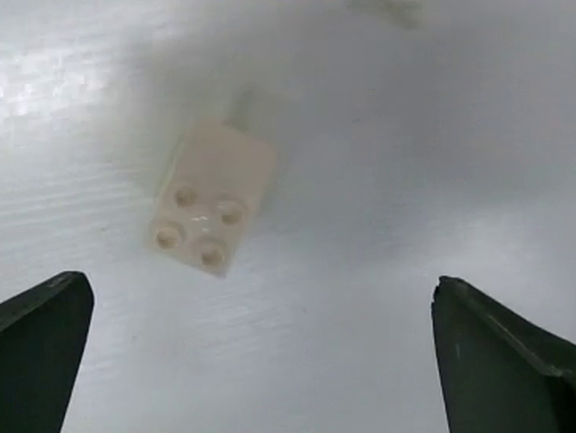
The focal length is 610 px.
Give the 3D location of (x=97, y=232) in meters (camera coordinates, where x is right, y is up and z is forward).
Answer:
(-0.083, -0.007, 0.263)

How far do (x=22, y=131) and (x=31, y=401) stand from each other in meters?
0.162

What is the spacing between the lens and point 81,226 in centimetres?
26.2

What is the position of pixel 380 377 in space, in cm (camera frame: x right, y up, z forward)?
(4.6, -7.9, 30.1)

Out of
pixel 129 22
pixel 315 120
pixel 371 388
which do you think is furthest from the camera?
pixel 371 388

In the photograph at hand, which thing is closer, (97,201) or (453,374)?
(453,374)

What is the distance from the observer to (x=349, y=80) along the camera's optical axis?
0.255m

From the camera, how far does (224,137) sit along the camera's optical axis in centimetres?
21.2

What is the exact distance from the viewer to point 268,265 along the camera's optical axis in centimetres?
27.7

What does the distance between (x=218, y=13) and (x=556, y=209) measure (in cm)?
17.5

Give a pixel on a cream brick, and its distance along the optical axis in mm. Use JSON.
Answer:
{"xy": [212, 203], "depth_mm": 204}

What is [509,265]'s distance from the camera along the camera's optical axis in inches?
11.41

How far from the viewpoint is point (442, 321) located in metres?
0.136

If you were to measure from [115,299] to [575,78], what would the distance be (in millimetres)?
224

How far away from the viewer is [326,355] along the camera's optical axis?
294 millimetres

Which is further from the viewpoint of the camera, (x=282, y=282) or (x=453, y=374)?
(x=282, y=282)

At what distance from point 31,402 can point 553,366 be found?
9.1cm

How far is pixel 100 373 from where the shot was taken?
0.932ft
